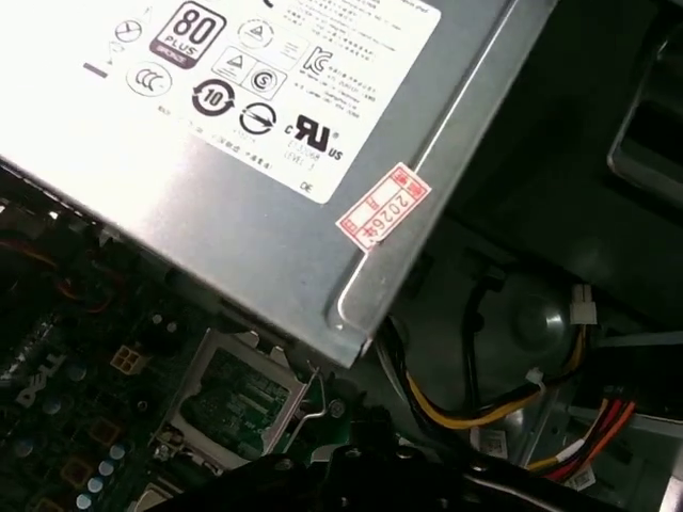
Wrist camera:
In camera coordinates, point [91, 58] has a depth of 7 cm.
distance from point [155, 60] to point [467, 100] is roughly 5 cm
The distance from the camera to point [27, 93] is 7 cm.
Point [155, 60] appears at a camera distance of 7 cm.
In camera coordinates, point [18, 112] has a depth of 7 cm.
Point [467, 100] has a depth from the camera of 7 cm.
